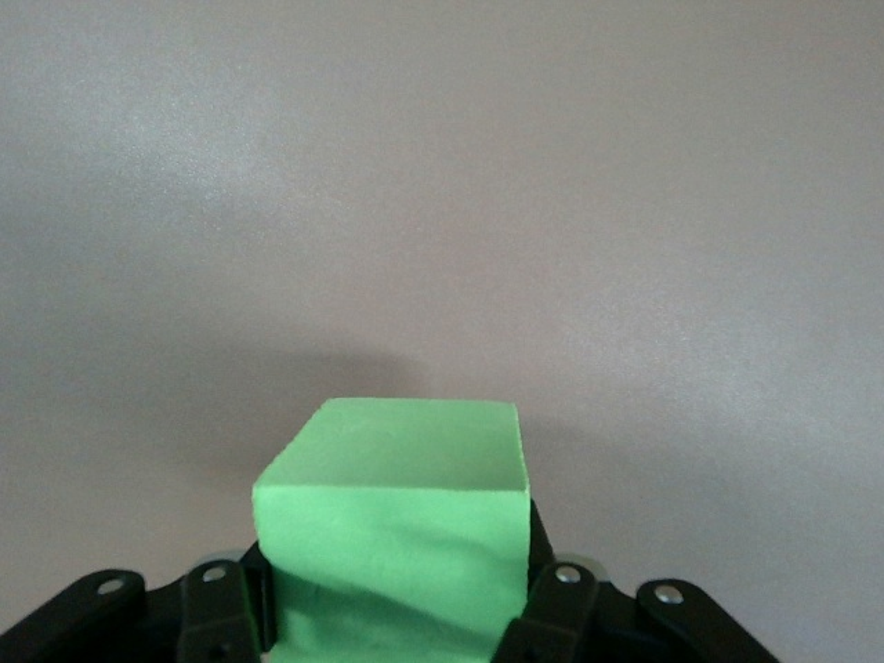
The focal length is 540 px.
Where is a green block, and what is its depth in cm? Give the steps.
Pixel: (394, 504)
Opposite edges: (257, 531), (528, 531)
Size in the image = 528 - 257 = 271 px
True size ≈ 6.0 cm
Depth = focal length · true size / size in the image = 540 · 6.0 / 271 = 12.0 cm
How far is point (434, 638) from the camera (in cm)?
11.9
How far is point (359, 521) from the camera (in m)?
0.116
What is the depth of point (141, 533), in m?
0.240
